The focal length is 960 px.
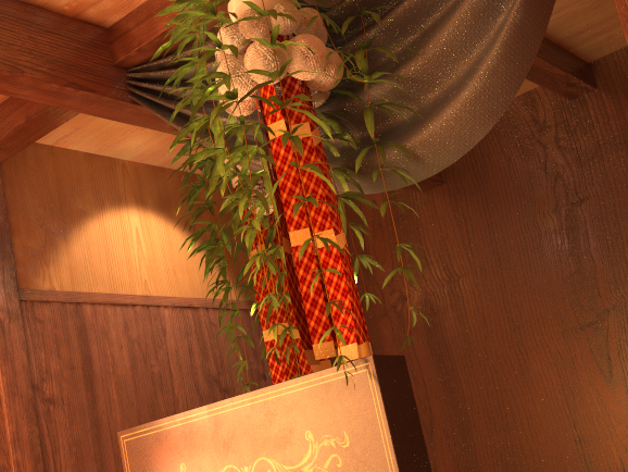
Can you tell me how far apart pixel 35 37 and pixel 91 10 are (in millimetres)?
224

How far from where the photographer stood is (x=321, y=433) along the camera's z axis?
215 centimetres

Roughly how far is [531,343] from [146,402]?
67.4 inches

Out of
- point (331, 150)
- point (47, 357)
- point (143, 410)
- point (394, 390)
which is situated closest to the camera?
point (394, 390)

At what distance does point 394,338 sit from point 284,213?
2377 millimetres

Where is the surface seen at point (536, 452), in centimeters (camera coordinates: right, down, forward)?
(97, 95, 420)

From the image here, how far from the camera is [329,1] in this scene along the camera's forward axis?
8.79ft

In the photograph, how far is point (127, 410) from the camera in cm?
367

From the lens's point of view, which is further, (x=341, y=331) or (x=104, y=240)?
(x=104, y=240)

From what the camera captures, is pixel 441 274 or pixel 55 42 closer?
pixel 55 42

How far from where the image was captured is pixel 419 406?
4.57m

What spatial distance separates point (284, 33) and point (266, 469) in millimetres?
1061

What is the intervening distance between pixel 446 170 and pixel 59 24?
2223 mm

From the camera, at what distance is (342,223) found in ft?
8.19

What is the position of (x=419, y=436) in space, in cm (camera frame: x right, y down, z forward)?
(24, 45, 216)

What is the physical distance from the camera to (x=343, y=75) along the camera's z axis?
2514mm

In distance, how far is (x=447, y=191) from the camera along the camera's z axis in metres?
4.59

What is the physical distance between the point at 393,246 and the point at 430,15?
2.37m

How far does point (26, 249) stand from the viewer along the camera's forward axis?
3.55m

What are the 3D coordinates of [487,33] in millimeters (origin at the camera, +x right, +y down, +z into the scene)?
(418, -488, 2357)

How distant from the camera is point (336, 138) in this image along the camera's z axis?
2.49m

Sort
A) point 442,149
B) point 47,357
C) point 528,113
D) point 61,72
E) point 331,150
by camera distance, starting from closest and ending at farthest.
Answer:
point 442,149
point 331,150
point 61,72
point 47,357
point 528,113

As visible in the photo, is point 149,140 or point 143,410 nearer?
point 143,410
